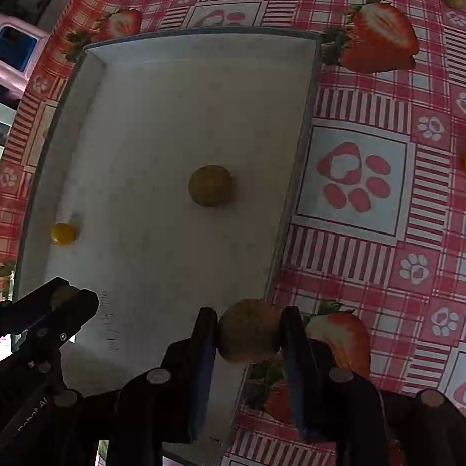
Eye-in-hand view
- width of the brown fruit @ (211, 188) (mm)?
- My estimate is 27 mm.
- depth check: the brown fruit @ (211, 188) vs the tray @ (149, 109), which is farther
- The farther one is the tray.
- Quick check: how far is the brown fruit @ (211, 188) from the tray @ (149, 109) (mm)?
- ~102 mm
